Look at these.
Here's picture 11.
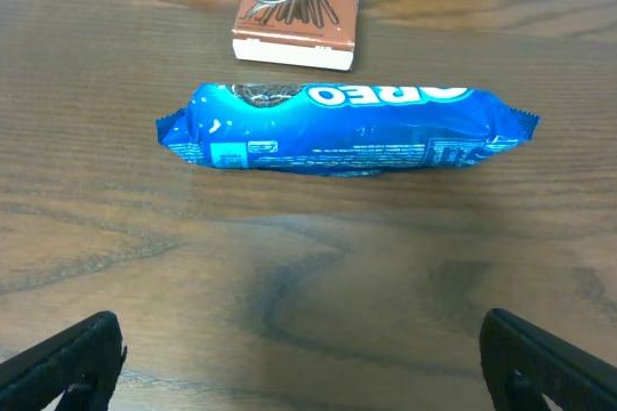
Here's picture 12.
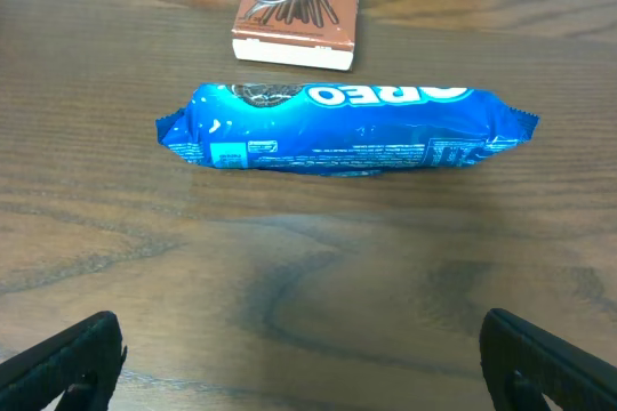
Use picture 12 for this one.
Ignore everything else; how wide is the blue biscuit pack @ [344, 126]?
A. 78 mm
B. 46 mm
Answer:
B
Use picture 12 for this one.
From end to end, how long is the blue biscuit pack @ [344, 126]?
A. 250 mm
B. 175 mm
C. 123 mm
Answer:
B
